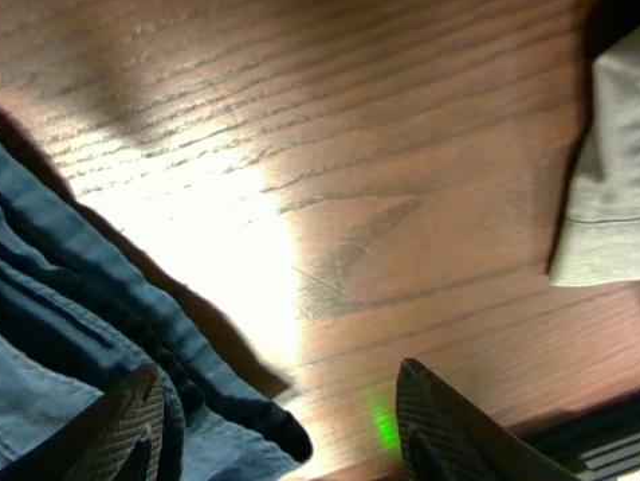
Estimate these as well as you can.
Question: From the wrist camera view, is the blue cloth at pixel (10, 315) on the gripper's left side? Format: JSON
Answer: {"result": true}

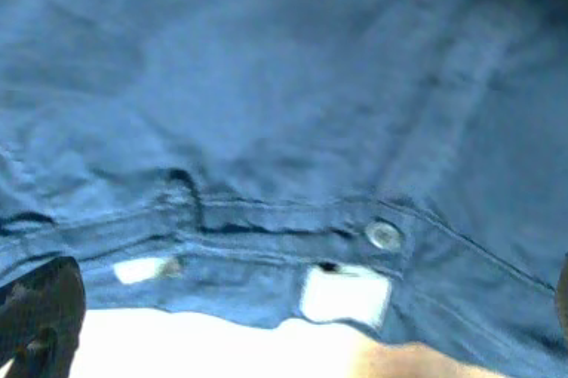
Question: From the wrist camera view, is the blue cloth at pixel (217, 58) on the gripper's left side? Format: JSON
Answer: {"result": true}

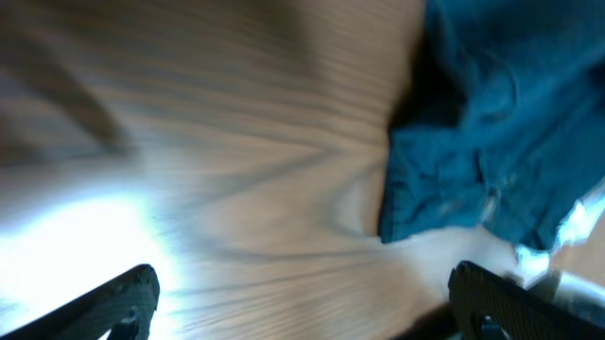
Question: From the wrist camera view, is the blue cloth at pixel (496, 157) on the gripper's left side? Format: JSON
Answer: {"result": false}

